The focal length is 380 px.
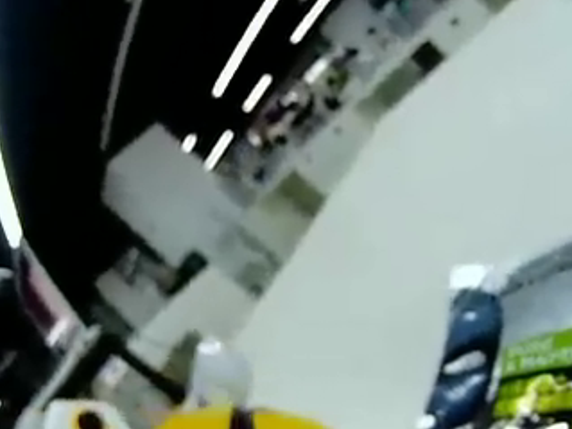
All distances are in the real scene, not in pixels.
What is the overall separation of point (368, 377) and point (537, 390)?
12.9cm

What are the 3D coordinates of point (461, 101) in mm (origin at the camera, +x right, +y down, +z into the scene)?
(258, -166, 498)

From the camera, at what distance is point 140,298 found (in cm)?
466.2

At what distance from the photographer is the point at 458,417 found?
14.2 cm

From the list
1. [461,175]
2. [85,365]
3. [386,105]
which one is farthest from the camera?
[386,105]

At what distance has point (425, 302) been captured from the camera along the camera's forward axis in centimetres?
24.2

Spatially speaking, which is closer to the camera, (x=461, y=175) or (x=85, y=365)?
(x=461, y=175)

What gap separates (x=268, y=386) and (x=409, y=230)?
20.2 centimetres

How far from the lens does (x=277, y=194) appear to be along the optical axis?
142.29 inches

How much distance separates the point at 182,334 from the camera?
1926 millimetres

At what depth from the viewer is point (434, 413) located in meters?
0.157

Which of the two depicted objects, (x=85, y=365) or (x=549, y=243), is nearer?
(x=549, y=243)

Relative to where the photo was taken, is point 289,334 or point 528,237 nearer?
point 528,237

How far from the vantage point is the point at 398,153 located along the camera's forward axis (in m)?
0.593

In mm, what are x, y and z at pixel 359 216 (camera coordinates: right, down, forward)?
(103, 2, 528)

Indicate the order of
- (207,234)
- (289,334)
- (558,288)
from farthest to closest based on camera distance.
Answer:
(207,234), (289,334), (558,288)

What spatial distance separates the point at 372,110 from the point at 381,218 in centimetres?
226.8

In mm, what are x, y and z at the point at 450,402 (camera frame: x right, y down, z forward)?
(81, 87, 153)

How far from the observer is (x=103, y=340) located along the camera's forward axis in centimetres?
62.2

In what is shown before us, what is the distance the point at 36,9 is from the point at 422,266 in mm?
3059

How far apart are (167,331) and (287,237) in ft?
6.004

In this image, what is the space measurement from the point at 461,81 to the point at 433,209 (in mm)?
351

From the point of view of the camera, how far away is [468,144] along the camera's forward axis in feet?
1.214
